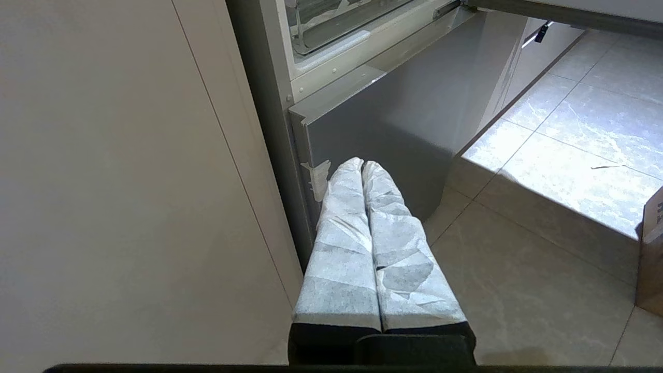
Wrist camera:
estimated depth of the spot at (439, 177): 121.3 cm
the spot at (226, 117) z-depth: 56.2 cm
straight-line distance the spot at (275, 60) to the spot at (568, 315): 118.8 cm
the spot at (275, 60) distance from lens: 54.5 cm
